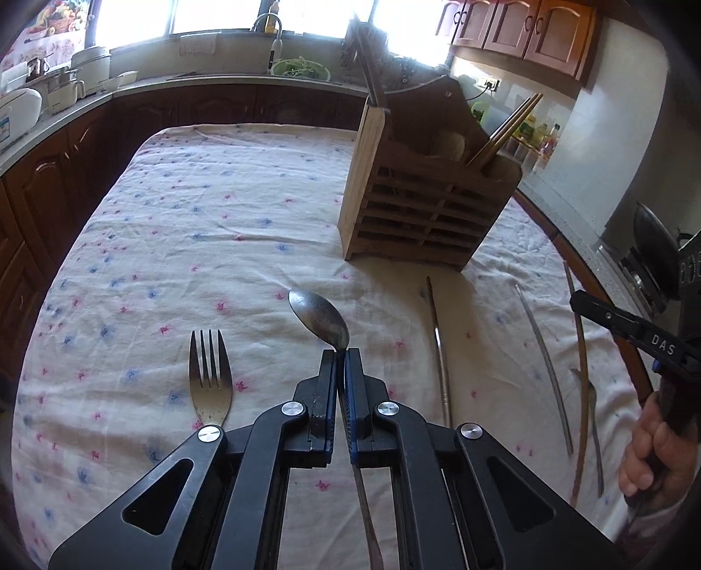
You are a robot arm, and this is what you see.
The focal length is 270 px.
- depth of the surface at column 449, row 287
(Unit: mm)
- around 258 mm
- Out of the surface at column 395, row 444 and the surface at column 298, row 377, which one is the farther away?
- the surface at column 298, row 377
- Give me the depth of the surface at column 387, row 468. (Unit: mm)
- around 135 mm
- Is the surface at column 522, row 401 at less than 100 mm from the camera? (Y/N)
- N
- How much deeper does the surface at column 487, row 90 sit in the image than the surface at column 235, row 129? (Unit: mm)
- around 721 mm
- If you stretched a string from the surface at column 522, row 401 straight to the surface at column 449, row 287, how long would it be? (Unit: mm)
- around 136 mm
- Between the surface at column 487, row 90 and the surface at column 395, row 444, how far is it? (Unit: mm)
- around 1860 mm
